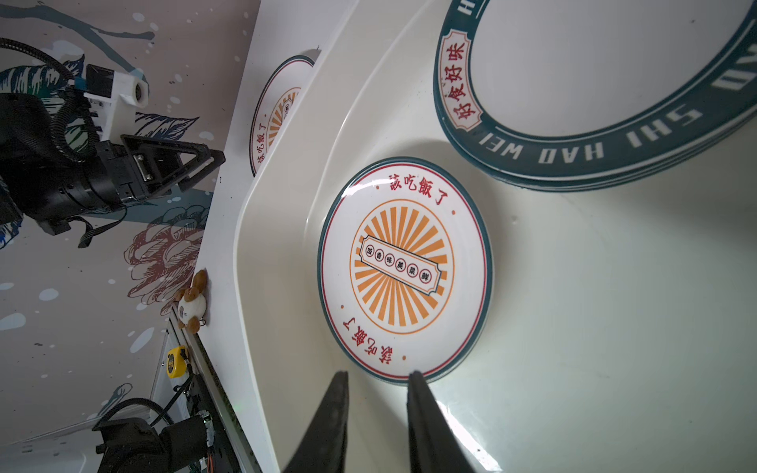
The straight-line distance between the gripper tips and the sunburst plate at (x=403, y=270) is 14.8 cm.
